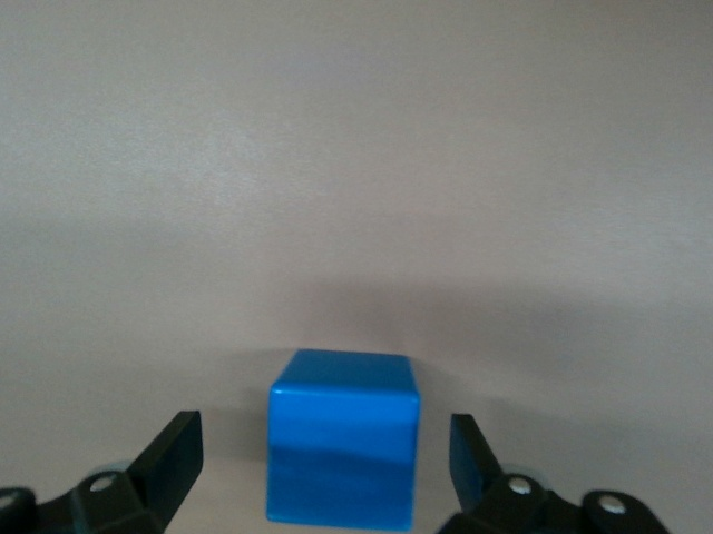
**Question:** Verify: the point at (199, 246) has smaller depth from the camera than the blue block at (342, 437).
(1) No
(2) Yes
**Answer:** 1

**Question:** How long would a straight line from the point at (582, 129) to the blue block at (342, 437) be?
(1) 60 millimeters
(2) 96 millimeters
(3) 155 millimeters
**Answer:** 3

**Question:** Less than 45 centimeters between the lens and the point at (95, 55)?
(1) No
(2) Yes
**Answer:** 2

